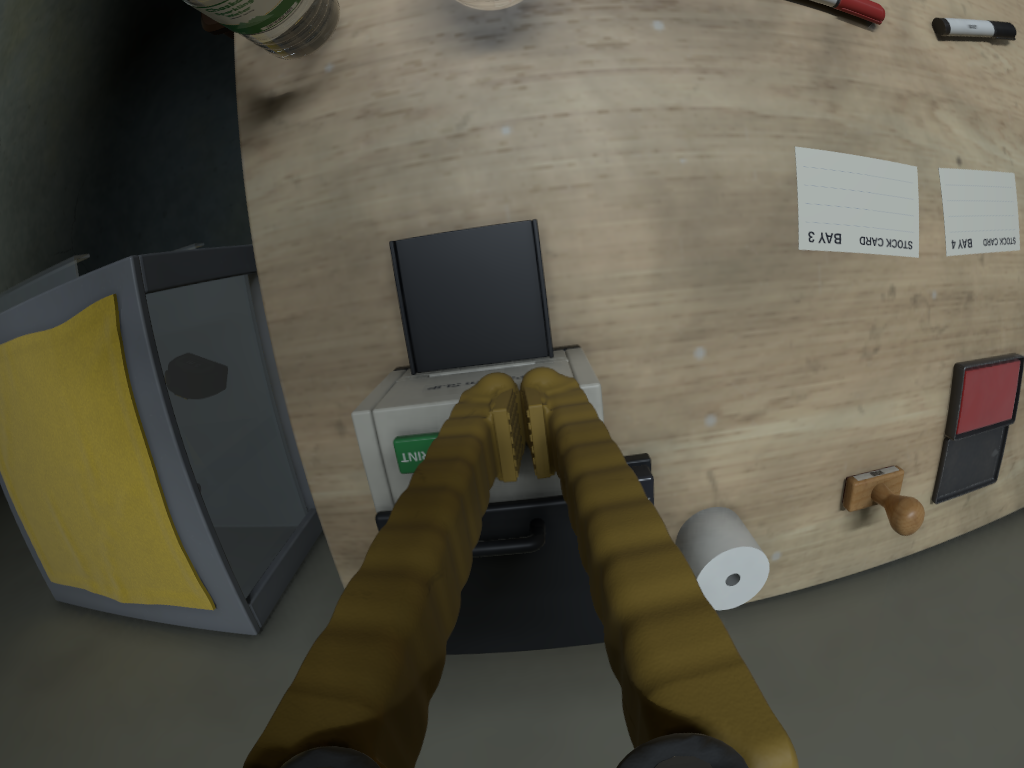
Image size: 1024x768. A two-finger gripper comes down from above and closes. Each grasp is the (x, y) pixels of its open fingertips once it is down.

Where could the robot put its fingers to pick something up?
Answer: [[880, 544], [904, 466]]

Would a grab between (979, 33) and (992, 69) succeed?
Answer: No

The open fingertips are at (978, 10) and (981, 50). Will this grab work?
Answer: Yes

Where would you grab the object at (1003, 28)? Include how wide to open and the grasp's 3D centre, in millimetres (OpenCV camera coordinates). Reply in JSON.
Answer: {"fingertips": [[967, 13], [980, 48]], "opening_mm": 36, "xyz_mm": [430, -328, 234]}

